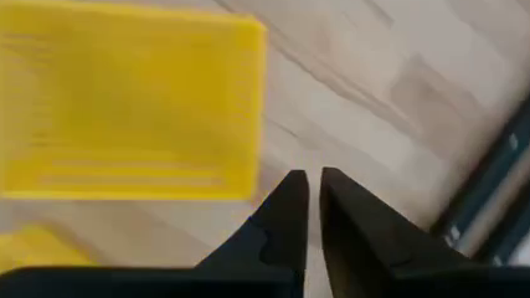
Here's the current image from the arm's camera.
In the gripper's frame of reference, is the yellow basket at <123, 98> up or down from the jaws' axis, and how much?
1.3 inches down
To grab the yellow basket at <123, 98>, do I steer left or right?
Left
